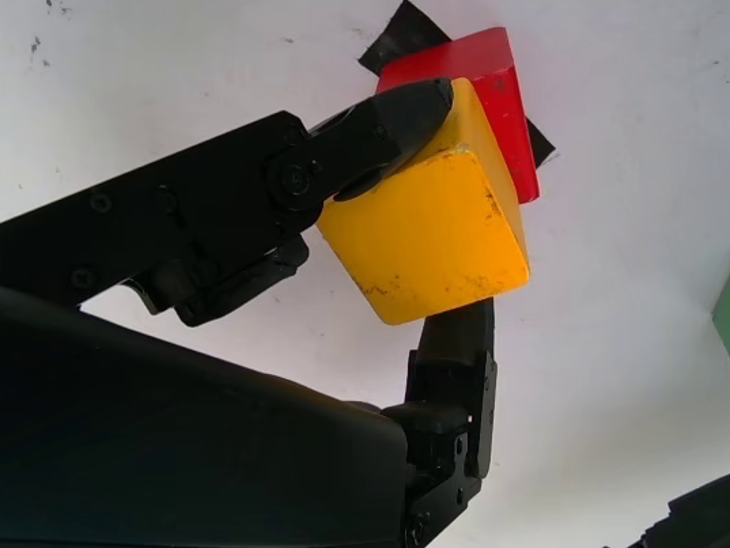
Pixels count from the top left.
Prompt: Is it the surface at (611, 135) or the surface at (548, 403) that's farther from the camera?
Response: The surface at (548, 403).

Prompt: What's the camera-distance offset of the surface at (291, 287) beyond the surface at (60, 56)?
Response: Roughly 2.7 inches.

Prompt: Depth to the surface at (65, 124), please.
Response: Roughly 10.1 inches.

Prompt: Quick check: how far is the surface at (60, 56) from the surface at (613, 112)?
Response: Roughly 9.3 inches.

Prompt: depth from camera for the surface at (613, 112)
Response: Roughly 8.4 inches.

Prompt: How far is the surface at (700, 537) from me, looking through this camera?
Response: Roughly 8.5 inches.

